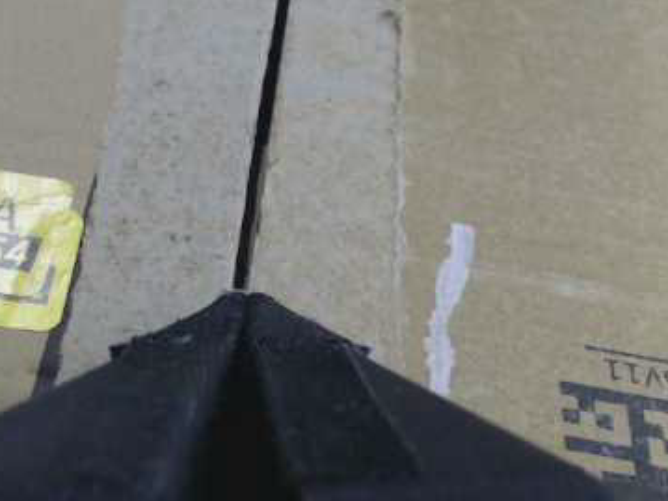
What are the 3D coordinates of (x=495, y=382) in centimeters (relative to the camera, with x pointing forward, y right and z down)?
(18.1, 2.4, 2.0)

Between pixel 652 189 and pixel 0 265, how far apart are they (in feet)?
0.35

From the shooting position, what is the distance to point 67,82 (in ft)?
0.64

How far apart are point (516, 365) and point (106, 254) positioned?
0.07m

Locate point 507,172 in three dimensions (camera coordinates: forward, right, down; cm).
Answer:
(20.0, 2.9, -1.3)

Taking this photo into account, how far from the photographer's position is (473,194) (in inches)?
7.74

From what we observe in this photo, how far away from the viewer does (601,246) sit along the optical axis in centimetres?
19.6

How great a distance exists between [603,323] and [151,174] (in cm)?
7.5

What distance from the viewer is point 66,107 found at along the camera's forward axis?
0.19 meters

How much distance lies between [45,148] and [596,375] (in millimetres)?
93

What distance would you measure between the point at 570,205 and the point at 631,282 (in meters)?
0.02

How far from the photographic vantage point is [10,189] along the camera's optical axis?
0.600ft

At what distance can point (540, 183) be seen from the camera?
200 millimetres

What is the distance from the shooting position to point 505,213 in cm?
19.6

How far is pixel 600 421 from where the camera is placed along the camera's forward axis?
0.18 meters

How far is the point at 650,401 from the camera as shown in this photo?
0.18 metres

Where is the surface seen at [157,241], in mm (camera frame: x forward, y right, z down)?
(183, -27, -1)

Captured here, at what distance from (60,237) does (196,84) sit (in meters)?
0.04
